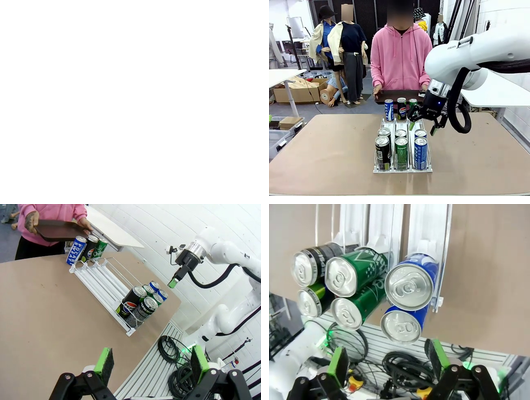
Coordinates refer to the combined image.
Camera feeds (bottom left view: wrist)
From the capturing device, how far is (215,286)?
166.4cm

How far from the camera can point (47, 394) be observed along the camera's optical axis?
0.260 metres

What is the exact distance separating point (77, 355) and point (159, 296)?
373 millimetres

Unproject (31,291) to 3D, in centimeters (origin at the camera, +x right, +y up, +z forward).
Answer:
(-33.1, 4.2, 41.5)

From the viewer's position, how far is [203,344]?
2.892 feet

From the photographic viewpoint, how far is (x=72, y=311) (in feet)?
1.543

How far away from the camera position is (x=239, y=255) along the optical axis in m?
0.460

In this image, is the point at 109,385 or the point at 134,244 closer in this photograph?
the point at 109,385

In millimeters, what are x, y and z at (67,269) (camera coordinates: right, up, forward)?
(-273, 149, 595)

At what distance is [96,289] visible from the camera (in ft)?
2.009

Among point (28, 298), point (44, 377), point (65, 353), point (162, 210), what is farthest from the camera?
point (162, 210)

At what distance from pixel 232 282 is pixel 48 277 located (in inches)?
74.69

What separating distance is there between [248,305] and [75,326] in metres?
0.878

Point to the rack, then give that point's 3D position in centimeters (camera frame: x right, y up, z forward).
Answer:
(102,281), at (-13.0, 10.2, 67.0)

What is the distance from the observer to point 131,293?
0.508m

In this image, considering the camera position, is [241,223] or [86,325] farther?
[241,223]

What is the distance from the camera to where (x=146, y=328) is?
0.639 m

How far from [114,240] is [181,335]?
0.967 meters
